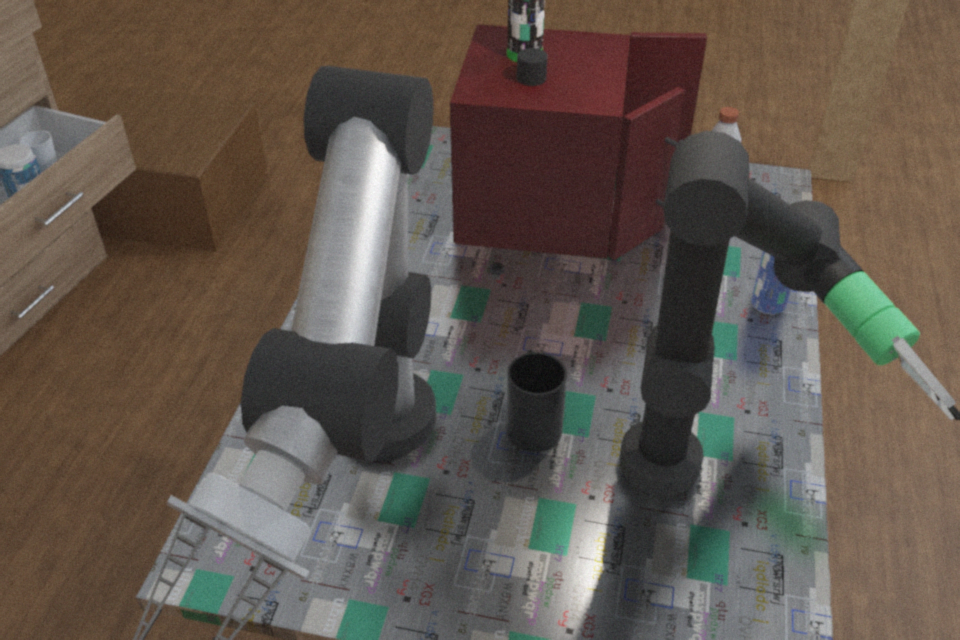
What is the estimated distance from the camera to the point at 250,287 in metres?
2.482

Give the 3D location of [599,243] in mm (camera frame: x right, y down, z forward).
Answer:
(188, -121, 1548)

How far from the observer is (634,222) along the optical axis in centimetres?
154.2

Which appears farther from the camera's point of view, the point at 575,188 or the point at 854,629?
the point at 854,629

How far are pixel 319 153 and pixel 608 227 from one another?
61.4 cm

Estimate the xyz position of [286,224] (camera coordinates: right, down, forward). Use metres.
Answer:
(-0.527, -0.260, 2.674)

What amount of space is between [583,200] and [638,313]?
19.2 cm

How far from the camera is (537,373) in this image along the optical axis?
127.9 centimetres

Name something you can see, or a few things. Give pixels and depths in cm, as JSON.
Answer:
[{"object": "cylinder", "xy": [532, 66], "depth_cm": 143.1}]

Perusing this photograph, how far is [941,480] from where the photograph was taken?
2.031m

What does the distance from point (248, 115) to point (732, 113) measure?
1.511 metres

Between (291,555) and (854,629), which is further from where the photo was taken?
(854,629)

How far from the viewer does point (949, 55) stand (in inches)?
132.54

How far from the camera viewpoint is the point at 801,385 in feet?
4.470

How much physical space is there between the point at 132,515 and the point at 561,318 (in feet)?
3.415

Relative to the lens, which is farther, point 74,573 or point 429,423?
point 74,573

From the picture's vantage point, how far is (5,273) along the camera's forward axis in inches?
77.55

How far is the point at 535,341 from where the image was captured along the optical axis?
1.428m
